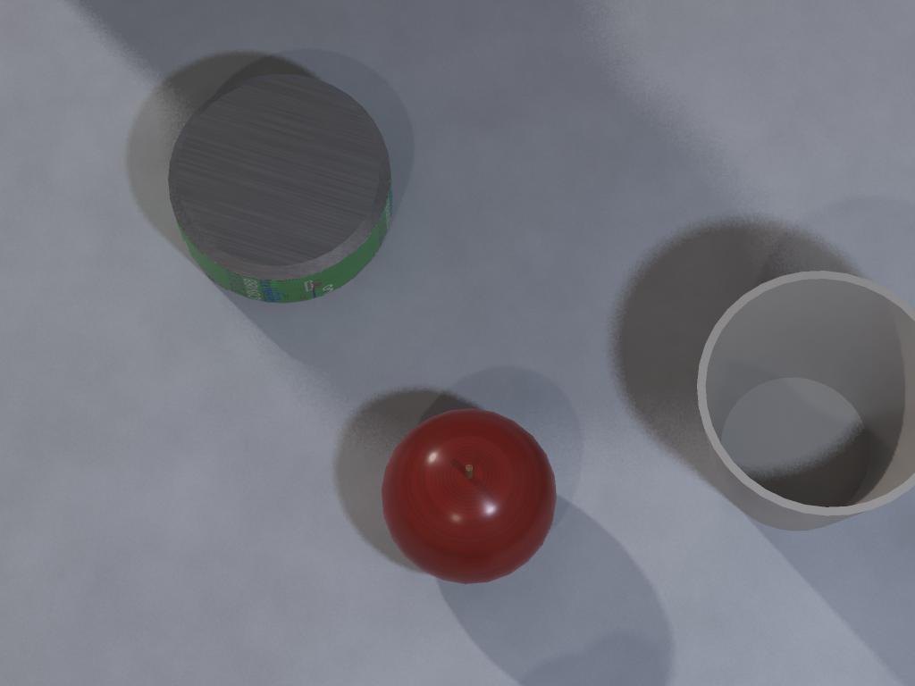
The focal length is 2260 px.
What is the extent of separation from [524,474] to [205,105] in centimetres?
19.6

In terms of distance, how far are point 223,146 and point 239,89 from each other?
2.4 centimetres

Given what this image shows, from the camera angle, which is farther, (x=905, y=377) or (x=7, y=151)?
(x=7, y=151)

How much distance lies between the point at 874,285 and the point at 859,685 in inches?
5.94

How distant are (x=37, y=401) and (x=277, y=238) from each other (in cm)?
11.3

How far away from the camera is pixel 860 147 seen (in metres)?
0.90

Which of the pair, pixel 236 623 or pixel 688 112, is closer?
pixel 236 623

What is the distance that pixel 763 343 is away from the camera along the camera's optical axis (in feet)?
2.73

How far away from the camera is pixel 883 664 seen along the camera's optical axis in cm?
83.5

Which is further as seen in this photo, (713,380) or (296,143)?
(296,143)

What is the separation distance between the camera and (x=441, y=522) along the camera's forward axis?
79.6 centimetres

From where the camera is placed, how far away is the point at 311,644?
83.7 centimetres

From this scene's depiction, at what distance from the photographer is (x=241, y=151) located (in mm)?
861

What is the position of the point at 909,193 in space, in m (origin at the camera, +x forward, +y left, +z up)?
(0.893, -0.179, 0.059)

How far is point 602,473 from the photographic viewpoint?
2.814 feet

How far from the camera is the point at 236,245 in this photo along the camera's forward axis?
85.0 centimetres

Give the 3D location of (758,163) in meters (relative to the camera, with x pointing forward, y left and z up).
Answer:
(0.897, -0.120, 0.072)

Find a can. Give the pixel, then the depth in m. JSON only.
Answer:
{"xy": [281, 188], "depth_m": 0.857}
